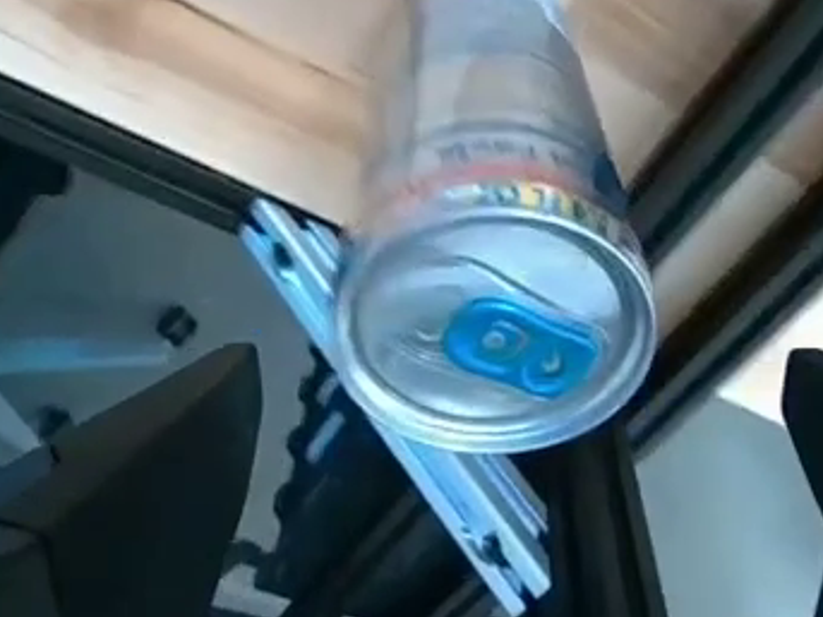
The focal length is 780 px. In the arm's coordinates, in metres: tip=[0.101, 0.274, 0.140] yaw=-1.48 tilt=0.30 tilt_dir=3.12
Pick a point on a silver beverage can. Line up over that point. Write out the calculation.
Silver beverage can: pixel (490, 330)
Where the gripper would land: (541, 296)
Error right in the image ~ -0.007 m
Error up in the image ~ -0.004 m
Image right, in the arm's axes = (cos(yaw), sin(yaw)) = (cos(-1.48), sin(-1.48)) = (0.091, -0.996)
Image up, in the arm's axes = (-sin(yaw), cos(yaw)) = (0.996, 0.091)
Move = error right * image right + error up * image up = -0.007 * (0.091, -0.996) + (-0.004) * (0.996, 0.091) = (-0.005, 0.007) m
New position = tip + move = (0.101, 0.274) + (-0.005, 0.007) = (0.096, 0.281) m
Distance to move = sqrt((-0.005)**2 + 0.007**2) = 0.009 m
Lined up before the move (within 0.02 m)? 0.009 < 0.02, so yes
